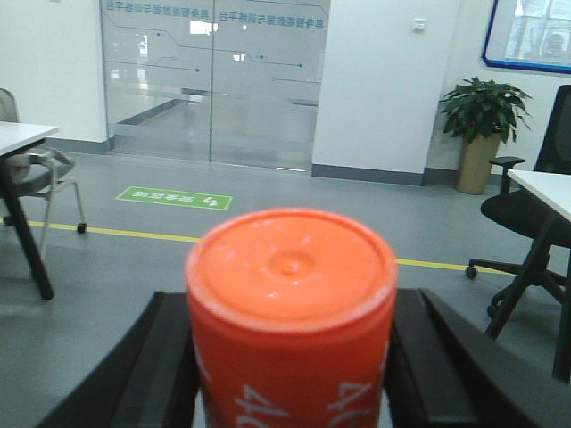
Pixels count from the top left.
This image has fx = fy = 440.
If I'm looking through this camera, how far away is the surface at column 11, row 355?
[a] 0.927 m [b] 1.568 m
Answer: [b]
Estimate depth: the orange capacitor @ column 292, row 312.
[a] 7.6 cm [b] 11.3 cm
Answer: [a]
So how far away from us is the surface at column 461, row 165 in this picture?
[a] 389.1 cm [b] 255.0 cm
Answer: [a]
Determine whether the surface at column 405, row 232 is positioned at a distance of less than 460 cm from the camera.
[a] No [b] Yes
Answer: [b]
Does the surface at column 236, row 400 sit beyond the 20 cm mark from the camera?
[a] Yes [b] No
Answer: [b]
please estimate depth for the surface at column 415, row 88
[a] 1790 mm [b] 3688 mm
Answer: [b]
